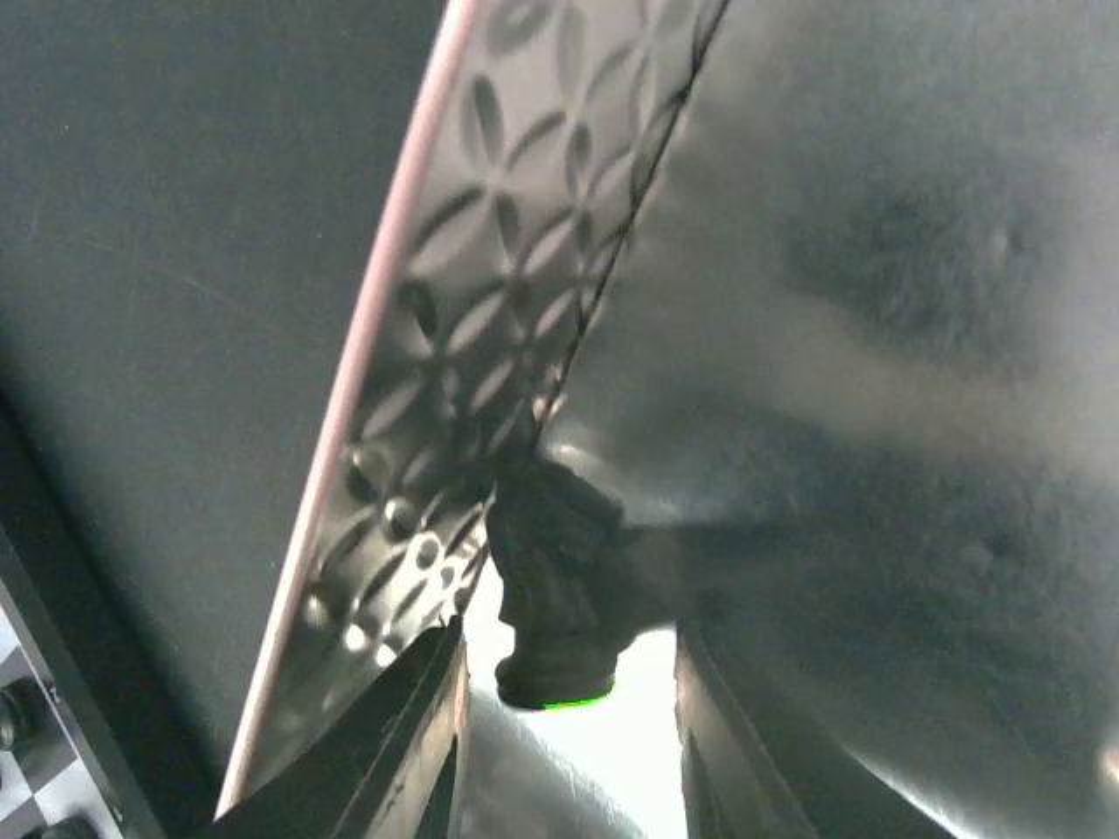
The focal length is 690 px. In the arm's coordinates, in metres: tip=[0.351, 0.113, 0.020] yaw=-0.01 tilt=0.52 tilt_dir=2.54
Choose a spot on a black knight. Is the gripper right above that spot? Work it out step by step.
Black knight: pixel (556, 586)
Spot straight below the gripper: (576, 655)
Gap right in the picture ≈ -0.004 m
Gap up in the picture ≈ 0.009 m
Picture right, in the arm's axes = (cos(yaw), sin(yaw)) = (cos(-0.01), sin(-0.01)) = (1.000, -0.010)
Picture up, in the arm's axes = (-sin(yaw), cos(yaw)) = (0.010, 1.000)
Move = gap right * picture right + gap up * picture up = -0.004 * (1.000, -0.010) + 0.009 * (0.010, 1.000) = (-0.004, 0.009) m
New position = tip + move = (0.351, 0.113) + (-0.004, 0.009) = (0.347, 0.122) m
Length of the move = sqrt((-0.004)^2 + 0.009^2) = 0.010 m
Lined up (within 0.02 m)? 0.010 < 0.02, so yes
